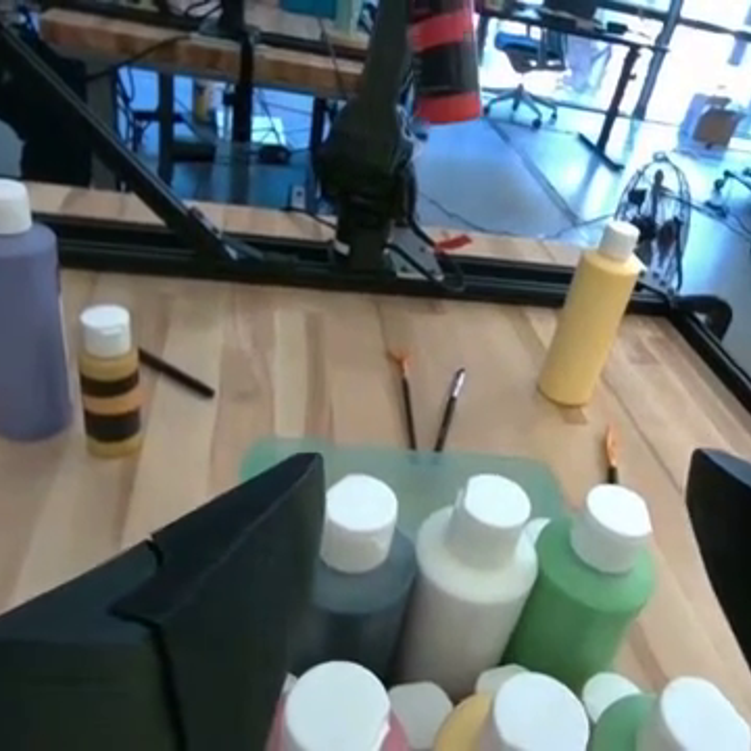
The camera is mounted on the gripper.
> how long the yellow bottle located at x=610, y=270 in real life
I make the yellow bottle located at x=610, y=270 about 165 millimetres.
> For a two-finger grasp, how wide is the yellow bottle located at x=610, y=270?
Close to 48 millimetres.
> Quick check: how far is the yellow bottle located at x=610, y=270 from the purple bottle located at x=1, y=243?
Roughly 406 millimetres.
